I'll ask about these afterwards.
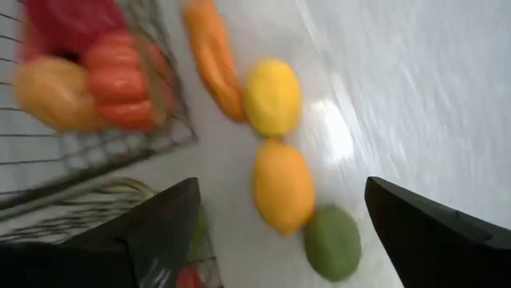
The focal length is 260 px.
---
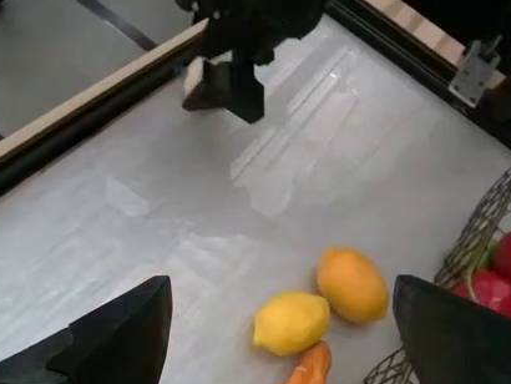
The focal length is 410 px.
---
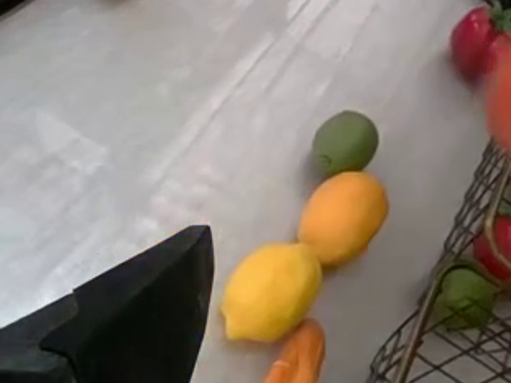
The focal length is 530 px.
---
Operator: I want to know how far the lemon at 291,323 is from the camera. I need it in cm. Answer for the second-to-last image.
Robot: 33.5 cm
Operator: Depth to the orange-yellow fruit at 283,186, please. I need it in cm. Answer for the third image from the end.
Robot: 20.6 cm
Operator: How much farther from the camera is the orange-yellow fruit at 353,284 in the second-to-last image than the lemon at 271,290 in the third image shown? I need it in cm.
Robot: 5.5 cm
